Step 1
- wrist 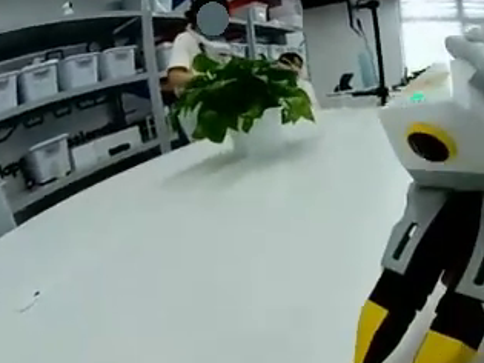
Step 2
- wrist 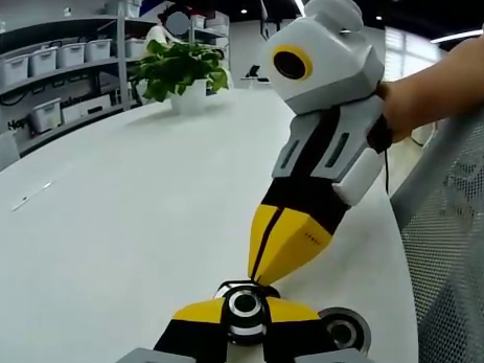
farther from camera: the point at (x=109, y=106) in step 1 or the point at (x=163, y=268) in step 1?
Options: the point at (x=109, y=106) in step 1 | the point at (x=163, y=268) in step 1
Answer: the point at (x=109, y=106) in step 1
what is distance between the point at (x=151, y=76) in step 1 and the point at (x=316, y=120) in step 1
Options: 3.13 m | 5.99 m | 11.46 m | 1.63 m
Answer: 1.63 m
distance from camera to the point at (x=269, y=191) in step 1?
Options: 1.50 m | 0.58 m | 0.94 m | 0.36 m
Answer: 0.58 m
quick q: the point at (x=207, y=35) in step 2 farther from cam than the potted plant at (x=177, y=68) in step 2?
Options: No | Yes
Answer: Yes
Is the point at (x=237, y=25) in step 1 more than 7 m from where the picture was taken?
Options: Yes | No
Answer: No
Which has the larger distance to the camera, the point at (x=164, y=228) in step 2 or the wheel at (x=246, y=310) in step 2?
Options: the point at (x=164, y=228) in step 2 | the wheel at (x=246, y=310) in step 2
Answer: the point at (x=164, y=228) in step 2
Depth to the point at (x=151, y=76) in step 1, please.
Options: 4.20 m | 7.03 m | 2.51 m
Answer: 2.51 m
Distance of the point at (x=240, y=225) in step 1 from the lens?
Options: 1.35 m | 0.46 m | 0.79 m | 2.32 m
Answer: 0.46 m
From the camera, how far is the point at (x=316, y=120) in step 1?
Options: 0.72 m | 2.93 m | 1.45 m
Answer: 1.45 m
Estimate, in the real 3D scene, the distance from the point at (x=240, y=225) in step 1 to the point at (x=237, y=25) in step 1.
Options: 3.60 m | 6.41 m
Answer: 3.60 m
